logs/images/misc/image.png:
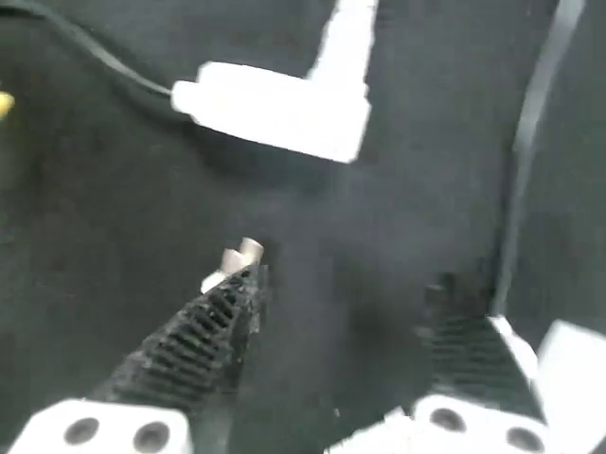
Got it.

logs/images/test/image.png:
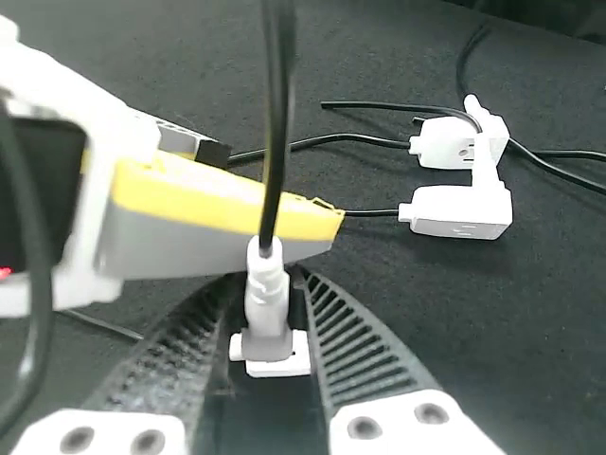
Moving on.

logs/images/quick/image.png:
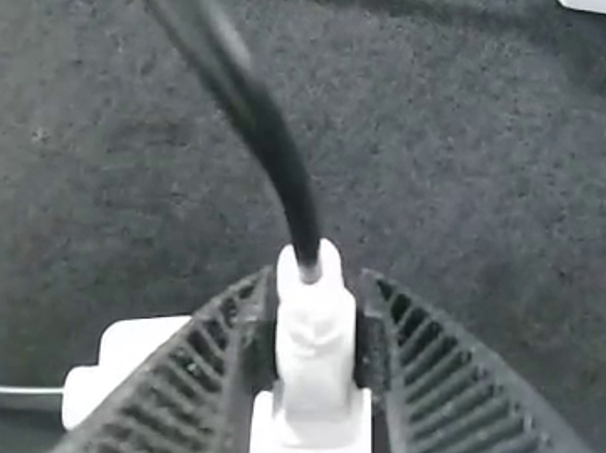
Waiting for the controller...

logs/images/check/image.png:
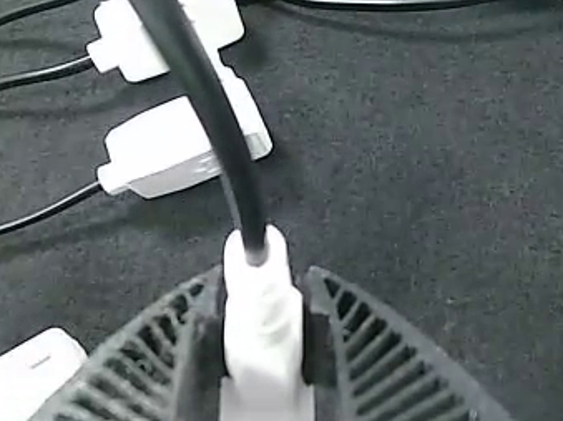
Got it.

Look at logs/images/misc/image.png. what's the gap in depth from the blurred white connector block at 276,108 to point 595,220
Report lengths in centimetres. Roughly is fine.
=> 5 cm
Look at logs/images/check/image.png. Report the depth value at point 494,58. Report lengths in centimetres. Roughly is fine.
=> 26 cm
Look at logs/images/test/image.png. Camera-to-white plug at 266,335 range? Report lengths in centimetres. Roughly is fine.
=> 13 cm
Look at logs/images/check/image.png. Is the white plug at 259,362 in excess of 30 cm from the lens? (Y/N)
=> N
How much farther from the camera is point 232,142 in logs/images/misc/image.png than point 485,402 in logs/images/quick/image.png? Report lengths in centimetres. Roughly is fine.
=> 6 cm
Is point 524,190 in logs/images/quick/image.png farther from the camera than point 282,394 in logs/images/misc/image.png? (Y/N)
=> N
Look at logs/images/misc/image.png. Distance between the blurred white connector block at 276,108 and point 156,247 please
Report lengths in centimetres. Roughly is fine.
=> 8 cm
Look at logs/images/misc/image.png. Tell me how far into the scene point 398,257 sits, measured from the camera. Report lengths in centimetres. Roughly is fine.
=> 17 cm
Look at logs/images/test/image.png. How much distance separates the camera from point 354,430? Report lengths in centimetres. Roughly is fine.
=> 8 cm
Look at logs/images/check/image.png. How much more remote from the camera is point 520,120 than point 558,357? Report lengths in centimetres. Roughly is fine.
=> 4 cm
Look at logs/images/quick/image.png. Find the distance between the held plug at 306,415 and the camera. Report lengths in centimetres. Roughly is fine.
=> 13 cm
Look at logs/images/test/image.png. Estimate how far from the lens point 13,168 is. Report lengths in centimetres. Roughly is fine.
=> 8 cm
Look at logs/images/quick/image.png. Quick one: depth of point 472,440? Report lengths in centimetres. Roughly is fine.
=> 9 cm
